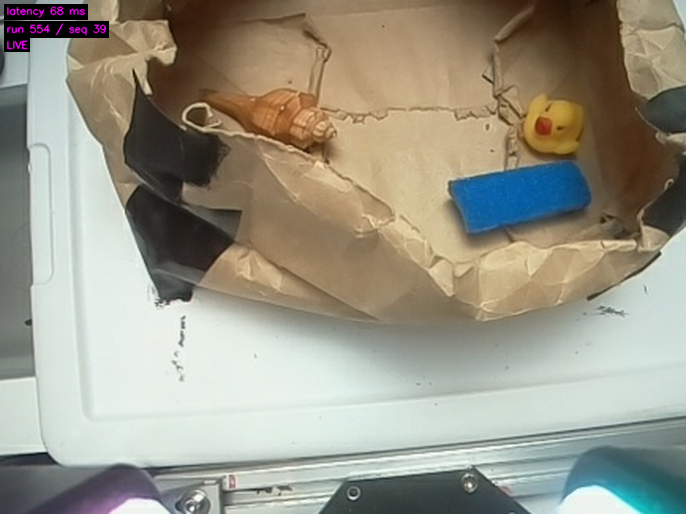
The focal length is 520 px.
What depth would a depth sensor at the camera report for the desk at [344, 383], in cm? 28.6 centimetres
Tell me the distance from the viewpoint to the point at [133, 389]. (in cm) 28.9 centimetres
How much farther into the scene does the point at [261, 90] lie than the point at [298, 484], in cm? 4.2 centimetres
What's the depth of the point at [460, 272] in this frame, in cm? 17.6 centimetres
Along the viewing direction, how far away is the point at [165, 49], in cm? 21.3 centimetres
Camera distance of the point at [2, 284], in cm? 32.3 centimetres
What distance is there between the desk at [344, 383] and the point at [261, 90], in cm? 17.9 centimetres
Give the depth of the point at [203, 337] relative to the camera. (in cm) 29.3 centimetres
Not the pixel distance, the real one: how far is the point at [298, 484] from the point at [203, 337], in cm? 9.8 centimetres
